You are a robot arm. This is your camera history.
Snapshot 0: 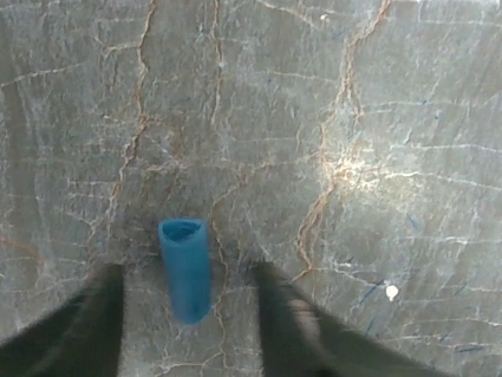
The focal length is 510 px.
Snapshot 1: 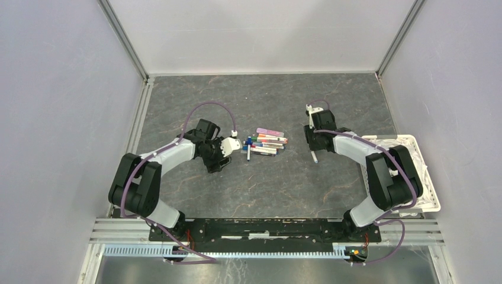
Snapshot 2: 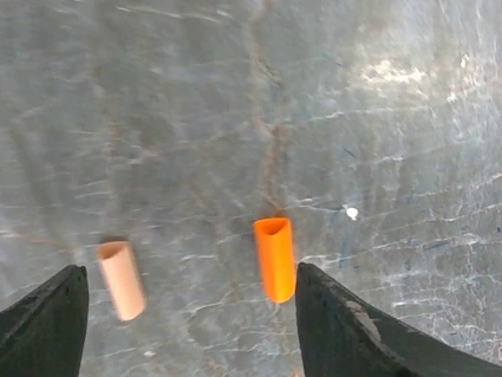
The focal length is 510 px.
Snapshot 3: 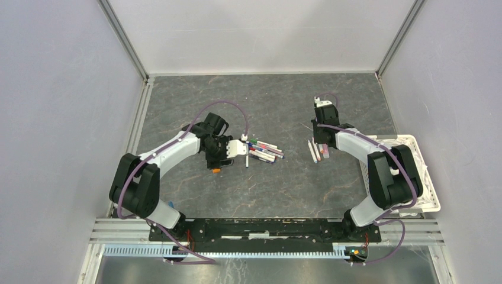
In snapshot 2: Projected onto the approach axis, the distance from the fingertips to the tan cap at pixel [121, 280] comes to 2.1 centimetres.
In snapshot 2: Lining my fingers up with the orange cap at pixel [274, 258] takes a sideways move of 3.0 centimetres to the right.
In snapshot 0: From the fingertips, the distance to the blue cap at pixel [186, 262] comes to 0.5 centimetres.
